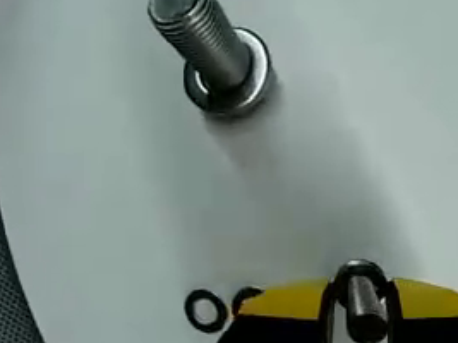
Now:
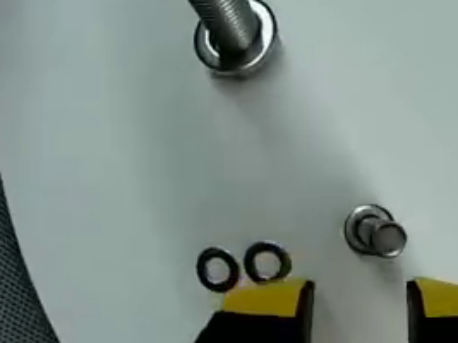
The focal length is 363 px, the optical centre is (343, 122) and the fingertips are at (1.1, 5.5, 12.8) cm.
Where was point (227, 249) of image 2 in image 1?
[216, 292]
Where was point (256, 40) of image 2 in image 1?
[248, 77]
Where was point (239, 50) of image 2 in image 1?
[231, 88]
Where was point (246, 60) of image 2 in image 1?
[239, 98]
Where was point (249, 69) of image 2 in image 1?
[242, 108]
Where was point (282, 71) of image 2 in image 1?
[278, 105]
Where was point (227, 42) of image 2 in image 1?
[217, 80]
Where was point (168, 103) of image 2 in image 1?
[161, 138]
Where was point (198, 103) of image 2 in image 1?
[189, 142]
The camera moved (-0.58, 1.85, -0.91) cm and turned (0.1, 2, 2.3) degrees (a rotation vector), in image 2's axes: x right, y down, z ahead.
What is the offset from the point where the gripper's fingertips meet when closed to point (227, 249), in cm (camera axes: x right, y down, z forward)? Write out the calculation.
Same point in image 1: (216, 292)
Lens distortion: too large to triangulate
Estimated depth ~ 13.9 cm
Right of the camera ~ -4.8 cm
Down from the camera ~ 5.3 cm
Offset = (right, down, depth) - fingertips = (-4.8, 5.3, 13.9) - (1.1, 5.5, 12.8) = (-5.9, -0.2, 1.1) cm
Would the fingertips close on that exact spot? no
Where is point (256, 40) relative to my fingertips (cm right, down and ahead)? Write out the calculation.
Same point in image 1: (248, 77)
Lens distortion: small
With the camera's turn undone = (248, 77) rotated by (-0.1, -2, -2.3) degrees = (233, 81)
Shift in y = 81 - 40 = 41 px
Pixels from centre = 81 - 122 = -41 px
Depth = (focal length * move down - pixels from centre * move ahead) / shift = (363 * 1.85 - (-41) * (-0.91)) / 41 = (671.55 - 37.31) / 41 = 634.24 / 41 = 15.5 cm
Right of the camera ~ -3.9 cm
Down from the camera ~ -3.7 cm
Offset = (right, down, depth) - fingertips = (-3.9, -3.7, 15.5) - (1.1, 5.5, 12.8) = (-5.0, -9.2, 2.7) cm
Would the fingertips close on that exact spot? no
